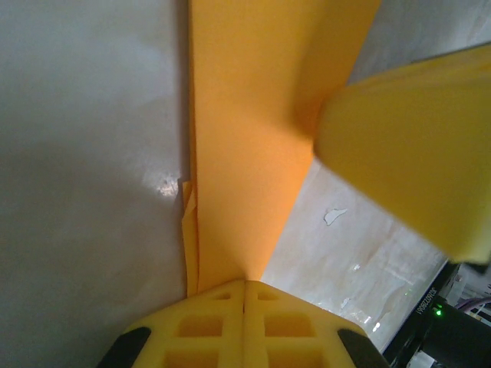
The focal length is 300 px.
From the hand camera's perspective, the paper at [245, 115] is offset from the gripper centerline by 5.6 cm up.
